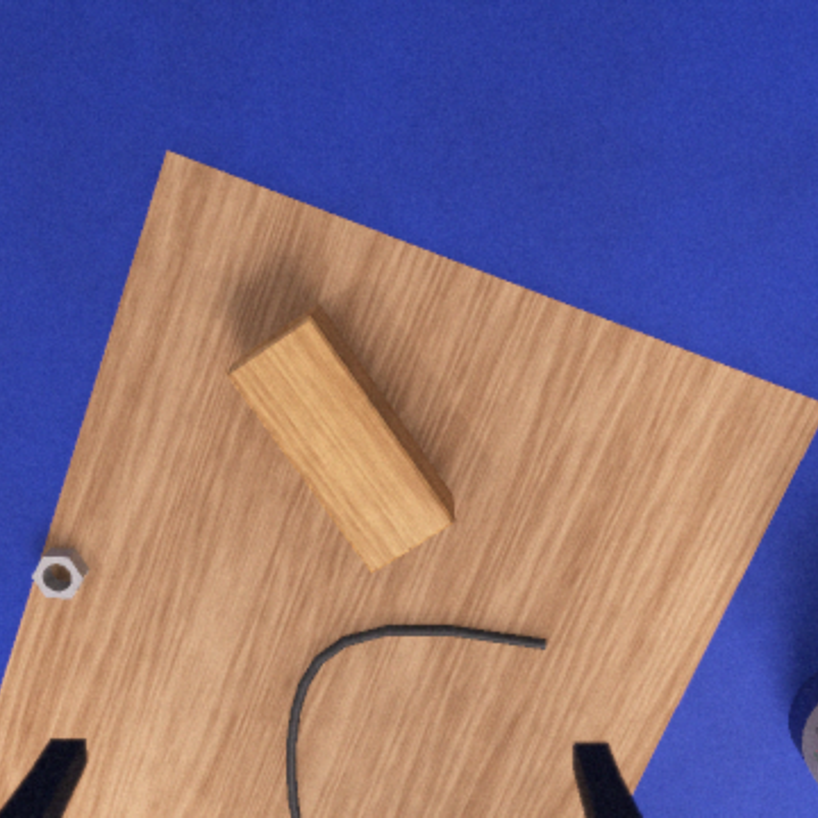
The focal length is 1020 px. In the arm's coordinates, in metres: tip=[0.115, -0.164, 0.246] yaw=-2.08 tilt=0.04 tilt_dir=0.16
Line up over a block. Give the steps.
Block: at (344, 439)
Where the gripper would land: (384, 421)
Offset right in the image ≈ -0.013 m
Offset up in the image ≈ -0.006 m
Image right, in the arm's axes = (cos(yaw), sin(yaw)) = (cos(-2.08), sin(-2.08)) = (-0.487, -0.873)
Image up, in the arm's axes = (-sin(yaw), cos(yaw)) = (0.873, -0.487)
Move = offset right · image right + offset up · image up = -0.013 · (-0.487, -0.873) + (-0.006) · (0.873, -0.487) = (0.001, 0.014) m
New position = tip + move = (0.115, -0.164) + (0.001, 0.014) = (0.116, -0.150) m
Length of the move = √(0.001² + 0.014²) = 0.014 m
Already lined up (within 0.02 m)? 0.014 < 0.02, so yes
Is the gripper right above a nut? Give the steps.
Nut: at (55, 585)
Where the gripper would land: (384, 421)
Offset right in the image ≈ -0.121 m
Offset up in the image ≈ -0.071 m
Image right, in the arm's axes = (cos(yaw), sin(yaw)) = (cos(-2.08), sin(-2.08)) = (-0.487, -0.873)
Image up, in the arm's axes = (-sin(yaw), cos(yaw)) = (0.873, -0.487)
Move = offset right · image right + offset up · image up = -0.121 · (-0.487, -0.873) + (-0.071) · (0.873, -0.487) = (-0.003, 0.140) m
New position = tip + move = (0.115, -0.164) + (-0.003, 0.140) = (0.112, -0.024) m
Length of the move = √((-0.003)² + 0.140²) = 0.140 m
Lined up (within 0.02 m)? 0.140 ≥ 0.02, so no
